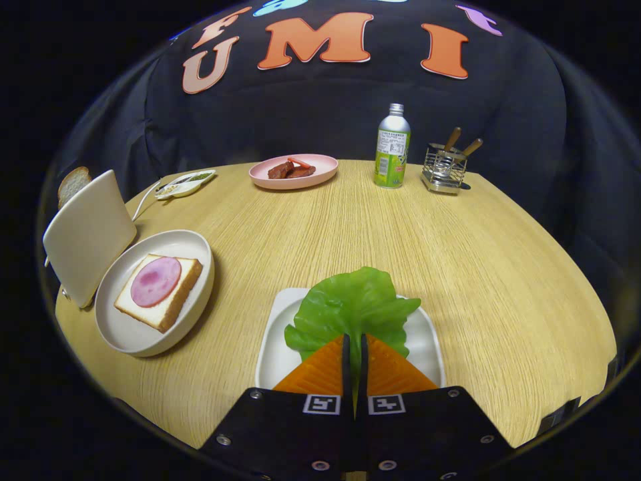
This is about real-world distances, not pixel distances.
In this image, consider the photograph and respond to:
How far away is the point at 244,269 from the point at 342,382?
0.208m

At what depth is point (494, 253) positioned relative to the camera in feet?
0.769

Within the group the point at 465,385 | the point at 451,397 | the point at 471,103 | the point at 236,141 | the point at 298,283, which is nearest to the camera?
the point at 451,397

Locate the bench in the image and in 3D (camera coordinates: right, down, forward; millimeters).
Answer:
(457, 247), at (185, 9, 255)

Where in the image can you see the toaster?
[86, 234]

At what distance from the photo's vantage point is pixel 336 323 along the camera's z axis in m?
0.156

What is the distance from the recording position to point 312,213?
36.4 cm

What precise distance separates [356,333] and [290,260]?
0.484 ft

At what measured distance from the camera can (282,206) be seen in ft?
1.282

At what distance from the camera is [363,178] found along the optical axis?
19.55 inches

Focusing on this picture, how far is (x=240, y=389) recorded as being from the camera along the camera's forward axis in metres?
0.130

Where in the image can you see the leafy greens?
(350, 308)

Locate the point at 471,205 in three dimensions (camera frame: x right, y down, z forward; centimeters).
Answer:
(29.9, -8.6, 35.9)

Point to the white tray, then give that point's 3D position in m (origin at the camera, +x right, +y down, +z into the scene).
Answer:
(274, 354), at (-0.042, 0.106, 0.155)

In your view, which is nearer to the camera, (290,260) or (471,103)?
(290,260)

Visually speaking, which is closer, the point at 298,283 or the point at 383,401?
the point at 383,401

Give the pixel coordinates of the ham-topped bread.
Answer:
(158, 292)

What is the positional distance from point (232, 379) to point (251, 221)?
0.906 ft

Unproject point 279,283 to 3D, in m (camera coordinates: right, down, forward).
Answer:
(-0.046, 0.054, 0.235)

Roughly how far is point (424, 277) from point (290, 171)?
0.389 metres

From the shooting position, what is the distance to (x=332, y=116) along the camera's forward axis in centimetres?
60.9

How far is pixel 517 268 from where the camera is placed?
20.3 centimetres
